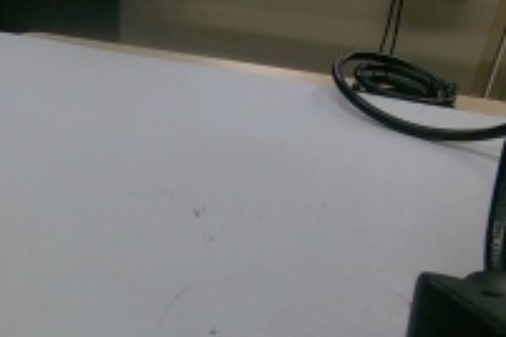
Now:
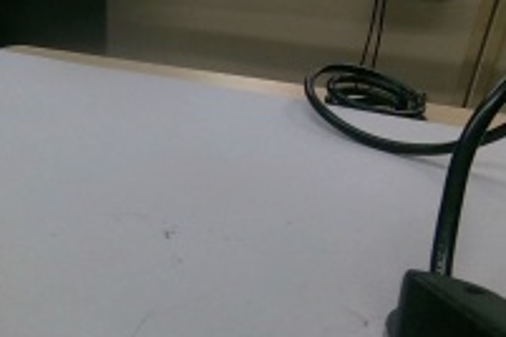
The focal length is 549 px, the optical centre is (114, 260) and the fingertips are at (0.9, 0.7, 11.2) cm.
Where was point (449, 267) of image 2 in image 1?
out of view
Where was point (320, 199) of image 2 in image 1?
[356, 183]
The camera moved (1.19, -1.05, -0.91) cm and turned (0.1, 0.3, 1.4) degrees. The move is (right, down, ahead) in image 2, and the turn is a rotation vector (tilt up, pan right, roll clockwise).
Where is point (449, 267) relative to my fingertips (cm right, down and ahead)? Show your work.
Match in image 1: out of view, so can't triangulate
Depth by eye: about 19.0 cm
Right of the camera = (x - centre x) * depth / focal length = (449 - 114) * 19.0 / 549 = 11.6 cm
Down from the camera = (y - centre y) * depth / focal length = (267 - 260) * 19.0 / 549 = 0.2 cm
Offset = (right, down, depth) - fingertips = (11.6, 0.2, 19.0) - (0.9, 0.7, 11.2) = (10.7, -0.5, 7.8) cm
Would the fingertips close on that exact spot? no
